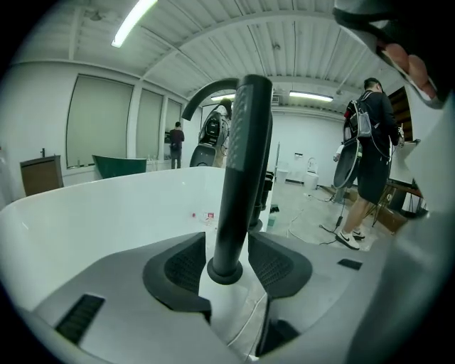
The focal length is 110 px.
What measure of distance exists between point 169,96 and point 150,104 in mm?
921

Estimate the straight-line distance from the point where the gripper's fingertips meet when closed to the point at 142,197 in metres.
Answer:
0.811

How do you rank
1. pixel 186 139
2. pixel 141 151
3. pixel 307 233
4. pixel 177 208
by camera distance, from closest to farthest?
pixel 177 208
pixel 307 233
pixel 141 151
pixel 186 139

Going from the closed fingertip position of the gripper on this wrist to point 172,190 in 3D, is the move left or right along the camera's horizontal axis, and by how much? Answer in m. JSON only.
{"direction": "left", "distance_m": 0.471}

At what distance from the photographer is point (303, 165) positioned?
4385mm

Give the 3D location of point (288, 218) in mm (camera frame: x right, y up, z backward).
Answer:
(1181, -732, -1851)

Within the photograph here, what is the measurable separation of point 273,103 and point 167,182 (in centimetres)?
507.8

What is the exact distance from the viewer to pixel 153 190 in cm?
71.5

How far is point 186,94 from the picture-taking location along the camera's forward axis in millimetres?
3856

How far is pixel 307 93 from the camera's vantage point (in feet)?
8.193

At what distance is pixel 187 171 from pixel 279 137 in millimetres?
4921

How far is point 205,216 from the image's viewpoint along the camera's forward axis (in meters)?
1.033

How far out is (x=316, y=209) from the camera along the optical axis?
2.184 metres

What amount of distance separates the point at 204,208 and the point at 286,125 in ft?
17.062

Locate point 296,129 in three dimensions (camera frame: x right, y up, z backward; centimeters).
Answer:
(316.2, 234.4, -416.7)

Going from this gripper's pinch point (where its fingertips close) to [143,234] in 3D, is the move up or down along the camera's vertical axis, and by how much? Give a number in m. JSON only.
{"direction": "down", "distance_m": 0.343}

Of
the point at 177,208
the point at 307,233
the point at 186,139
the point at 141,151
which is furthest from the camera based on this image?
the point at 186,139

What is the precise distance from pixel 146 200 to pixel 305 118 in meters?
6.086

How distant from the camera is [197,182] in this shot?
1070 mm

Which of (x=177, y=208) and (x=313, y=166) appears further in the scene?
(x=313, y=166)

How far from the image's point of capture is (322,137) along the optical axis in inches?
148.53

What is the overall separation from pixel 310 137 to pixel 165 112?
6.335m

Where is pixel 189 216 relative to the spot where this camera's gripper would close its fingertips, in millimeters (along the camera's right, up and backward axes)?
(-374, -303, -877)

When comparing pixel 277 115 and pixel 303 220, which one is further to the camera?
pixel 277 115

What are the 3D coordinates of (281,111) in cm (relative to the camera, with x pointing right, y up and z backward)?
(249.9, 322.0, -415.9)

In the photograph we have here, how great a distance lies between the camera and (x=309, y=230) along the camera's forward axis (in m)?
1.461
